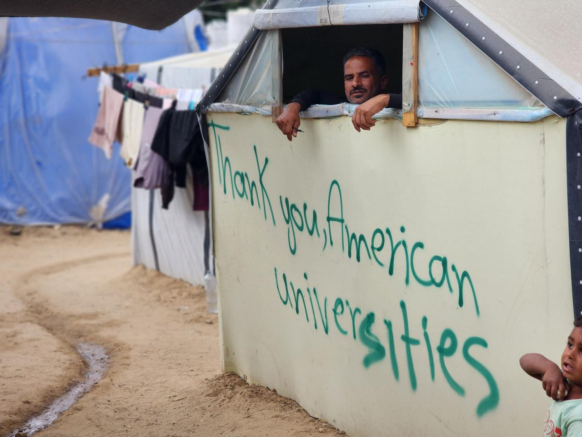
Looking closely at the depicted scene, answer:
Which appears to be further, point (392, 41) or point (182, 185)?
point (182, 185)

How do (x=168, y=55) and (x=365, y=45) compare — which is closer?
(x=365, y=45)

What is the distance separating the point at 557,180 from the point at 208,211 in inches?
252

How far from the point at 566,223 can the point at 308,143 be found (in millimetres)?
1824

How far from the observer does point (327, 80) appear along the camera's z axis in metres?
5.55

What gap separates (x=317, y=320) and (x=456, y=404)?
1.19m

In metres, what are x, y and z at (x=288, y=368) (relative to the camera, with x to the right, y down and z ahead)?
(-0.02, 0.96, 4.64)

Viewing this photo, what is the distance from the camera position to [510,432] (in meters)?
2.99

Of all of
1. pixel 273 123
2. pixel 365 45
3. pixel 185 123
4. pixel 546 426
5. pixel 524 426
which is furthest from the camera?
pixel 185 123

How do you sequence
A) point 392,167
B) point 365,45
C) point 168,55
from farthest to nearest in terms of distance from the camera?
point 168,55
point 365,45
point 392,167

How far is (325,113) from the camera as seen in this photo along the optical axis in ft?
13.0

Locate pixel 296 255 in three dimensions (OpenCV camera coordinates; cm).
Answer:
(3, 22, 438)

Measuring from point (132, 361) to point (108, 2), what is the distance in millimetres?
3648

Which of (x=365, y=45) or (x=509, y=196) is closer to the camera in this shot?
(x=509, y=196)

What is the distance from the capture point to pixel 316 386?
4.36 meters

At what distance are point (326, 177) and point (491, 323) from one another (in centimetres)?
135

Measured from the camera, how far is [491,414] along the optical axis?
3.07 meters

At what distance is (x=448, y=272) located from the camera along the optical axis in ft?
10.6

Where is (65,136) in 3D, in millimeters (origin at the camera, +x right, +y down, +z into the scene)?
(-4532, -1648, 14477)

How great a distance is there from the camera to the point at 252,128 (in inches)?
183

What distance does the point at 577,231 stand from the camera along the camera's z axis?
8.36 ft

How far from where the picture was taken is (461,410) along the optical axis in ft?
10.6

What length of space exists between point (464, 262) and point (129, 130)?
23.2 feet
